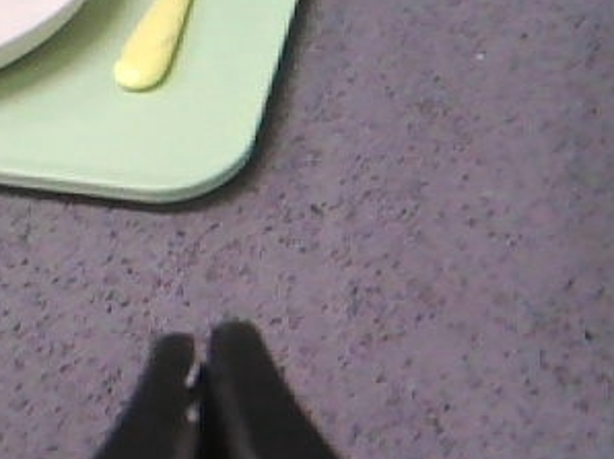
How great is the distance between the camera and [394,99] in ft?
1.37

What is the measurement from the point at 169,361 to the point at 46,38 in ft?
1.12

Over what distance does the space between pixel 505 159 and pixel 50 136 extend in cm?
17.7

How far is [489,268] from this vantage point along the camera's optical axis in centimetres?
35.4

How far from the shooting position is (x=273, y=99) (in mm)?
417

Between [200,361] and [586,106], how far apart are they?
0.34 meters

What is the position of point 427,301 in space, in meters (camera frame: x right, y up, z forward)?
(0.039, -0.023, 0.344)

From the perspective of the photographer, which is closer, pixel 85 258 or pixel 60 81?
pixel 85 258

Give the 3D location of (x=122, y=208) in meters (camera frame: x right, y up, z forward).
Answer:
(-0.068, 0.007, 0.373)

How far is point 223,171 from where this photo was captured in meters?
0.37

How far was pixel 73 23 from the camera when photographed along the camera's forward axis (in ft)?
1.49

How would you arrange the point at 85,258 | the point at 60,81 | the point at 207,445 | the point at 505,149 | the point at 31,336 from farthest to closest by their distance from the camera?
the point at 60,81 → the point at 505,149 → the point at 85,258 → the point at 31,336 → the point at 207,445

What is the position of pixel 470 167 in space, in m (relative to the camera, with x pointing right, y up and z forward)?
(0.061, 0.024, 0.388)

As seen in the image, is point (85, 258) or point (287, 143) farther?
point (287, 143)

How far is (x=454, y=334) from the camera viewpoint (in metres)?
0.34

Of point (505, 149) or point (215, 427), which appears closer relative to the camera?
point (215, 427)

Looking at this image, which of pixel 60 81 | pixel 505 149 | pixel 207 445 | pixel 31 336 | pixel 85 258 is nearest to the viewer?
pixel 207 445

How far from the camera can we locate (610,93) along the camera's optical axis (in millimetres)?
417

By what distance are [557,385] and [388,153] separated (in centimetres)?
11.3

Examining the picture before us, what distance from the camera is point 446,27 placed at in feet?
1.48

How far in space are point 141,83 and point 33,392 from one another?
14.9 centimetres

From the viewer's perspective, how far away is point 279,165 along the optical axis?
0.39 meters
